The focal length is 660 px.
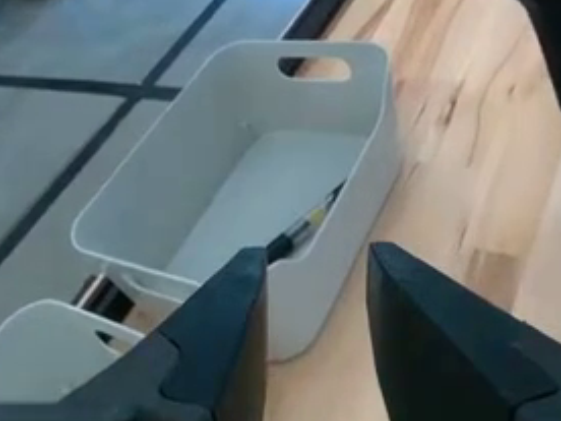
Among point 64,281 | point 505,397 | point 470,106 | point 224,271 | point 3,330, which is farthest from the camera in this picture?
point 64,281

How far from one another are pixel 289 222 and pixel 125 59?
7.439 ft

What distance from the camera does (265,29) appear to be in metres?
2.337

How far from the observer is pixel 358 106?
1.496ft

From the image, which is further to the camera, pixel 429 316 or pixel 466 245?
pixel 466 245

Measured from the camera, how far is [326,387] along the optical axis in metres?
0.357

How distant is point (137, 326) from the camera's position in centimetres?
42.1

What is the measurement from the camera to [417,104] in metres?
0.486

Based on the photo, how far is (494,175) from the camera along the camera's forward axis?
1.368ft

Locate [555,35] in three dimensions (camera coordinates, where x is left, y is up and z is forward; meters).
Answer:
(-0.133, 0.085, 0.317)

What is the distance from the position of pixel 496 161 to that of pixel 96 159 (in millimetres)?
1846

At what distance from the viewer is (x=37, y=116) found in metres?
2.457

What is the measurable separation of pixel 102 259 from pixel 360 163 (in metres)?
0.155

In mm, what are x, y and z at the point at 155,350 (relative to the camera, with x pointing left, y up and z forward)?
(13, -15, 71)

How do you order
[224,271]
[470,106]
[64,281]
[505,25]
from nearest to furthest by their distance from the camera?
1. [224,271]
2. [470,106]
3. [505,25]
4. [64,281]

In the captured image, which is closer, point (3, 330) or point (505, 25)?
point (3, 330)

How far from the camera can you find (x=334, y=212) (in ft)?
1.189

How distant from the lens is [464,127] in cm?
45.3

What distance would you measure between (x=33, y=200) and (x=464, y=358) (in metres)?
2.160

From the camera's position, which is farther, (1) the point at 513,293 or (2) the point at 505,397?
(1) the point at 513,293

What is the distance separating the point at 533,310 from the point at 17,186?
81.84 inches

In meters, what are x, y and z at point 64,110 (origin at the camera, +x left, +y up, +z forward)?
(0.812, 0.373, 2.411)

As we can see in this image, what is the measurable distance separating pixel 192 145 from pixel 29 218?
1710 mm
